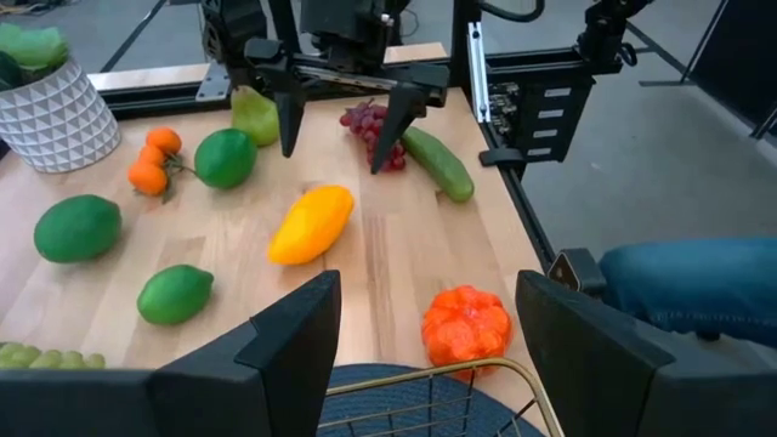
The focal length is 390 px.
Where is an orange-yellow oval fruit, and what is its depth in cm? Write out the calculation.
Location: (308, 232)
Opposite edges: (290, 264), (335, 186)
Apparent size = √((335 − 290)² + (264 − 186)²) = 90 px
Physical size ≈ 10.0 cm
Distance = focal length × physical size ÷ apparent size = 390 × 10.0 ÷ 90 = 43.3 cm
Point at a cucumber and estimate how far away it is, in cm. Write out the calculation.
Location: (425, 147)
Opposite edges: (429, 171), (451, 152)
Apparent size = √((451 − 429)² + (171 − 152)²) = 29 px
Physical size ≈ 3.6 cm
Distance = focal length × physical size ÷ apparent size = 390 × 3.6 ÷ 29 = 48.4 cm
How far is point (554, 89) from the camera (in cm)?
67.8
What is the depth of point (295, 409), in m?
0.072
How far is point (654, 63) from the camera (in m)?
2.345
